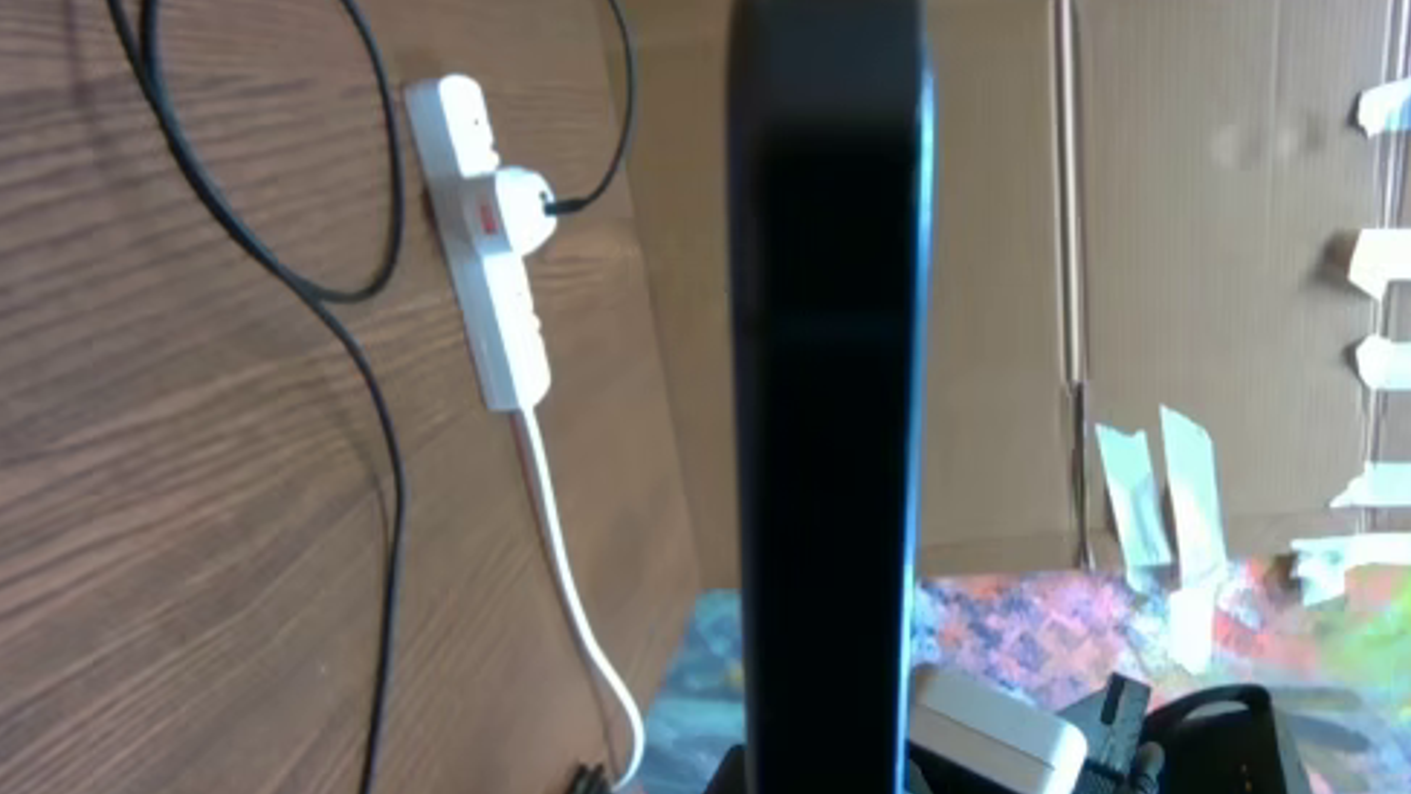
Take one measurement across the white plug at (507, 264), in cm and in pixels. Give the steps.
Physical span ≈ 20.3 cm
Opposite edges: (459, 75), (541, 395)
Span in pixels = √((541 − 459)² + (395 − 75)²) = 330 px
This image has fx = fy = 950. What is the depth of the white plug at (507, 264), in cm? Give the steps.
Distance from the camera = focal length × physical span / span in pixels = 950 × 20.3 / 330 = 58.4 cm
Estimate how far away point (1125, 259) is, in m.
0.943
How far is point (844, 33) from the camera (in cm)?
4.7
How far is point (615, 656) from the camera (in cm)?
80.9
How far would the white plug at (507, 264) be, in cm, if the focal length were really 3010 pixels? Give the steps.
Distance from the camera = focal length × physical span / span in pixels = 3010 × 20.3 / 330 = 185.2 cm
